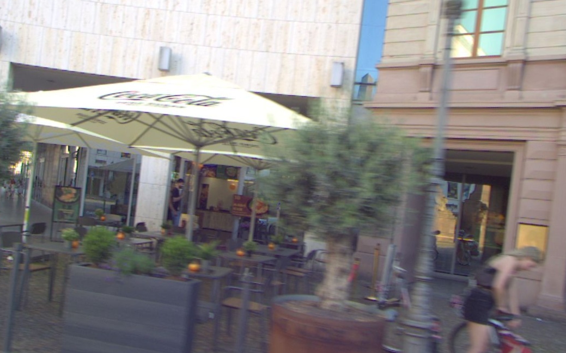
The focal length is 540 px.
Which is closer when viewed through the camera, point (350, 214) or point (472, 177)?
point (350, 214)

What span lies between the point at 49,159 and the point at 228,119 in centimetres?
2265

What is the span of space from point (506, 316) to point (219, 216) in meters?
20.8

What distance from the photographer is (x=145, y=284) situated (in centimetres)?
425

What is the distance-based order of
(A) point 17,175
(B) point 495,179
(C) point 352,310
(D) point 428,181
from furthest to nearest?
1. (B) point 495,179
2. (A) point 17,175
3. (C) point 352,310
4. (D) point 428,181

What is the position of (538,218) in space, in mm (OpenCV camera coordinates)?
(4977, 822, 11033)

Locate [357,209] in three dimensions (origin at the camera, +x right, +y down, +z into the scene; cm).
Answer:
(53, 23, 392)

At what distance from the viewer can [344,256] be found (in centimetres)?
436

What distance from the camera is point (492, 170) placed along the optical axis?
14534 mm

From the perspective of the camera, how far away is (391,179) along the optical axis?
419 centimetres

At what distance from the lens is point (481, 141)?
1185 cm

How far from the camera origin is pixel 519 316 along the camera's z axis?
17.1 feet

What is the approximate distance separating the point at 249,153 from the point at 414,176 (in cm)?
494

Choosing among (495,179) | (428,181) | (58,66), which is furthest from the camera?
(495,179)

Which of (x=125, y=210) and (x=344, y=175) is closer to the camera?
(x=344, y=175)

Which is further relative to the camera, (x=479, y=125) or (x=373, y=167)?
(x=479, y=125)

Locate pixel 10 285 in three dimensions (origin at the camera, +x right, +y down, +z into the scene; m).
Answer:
(-3.91, 1.50, 7.30)

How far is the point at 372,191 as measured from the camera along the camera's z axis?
377cm

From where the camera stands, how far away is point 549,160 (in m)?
11.1

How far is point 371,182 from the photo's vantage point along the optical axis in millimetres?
3934

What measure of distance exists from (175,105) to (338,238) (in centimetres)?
236

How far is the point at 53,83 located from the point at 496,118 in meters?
11.9

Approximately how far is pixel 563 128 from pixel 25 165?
988 centimetres
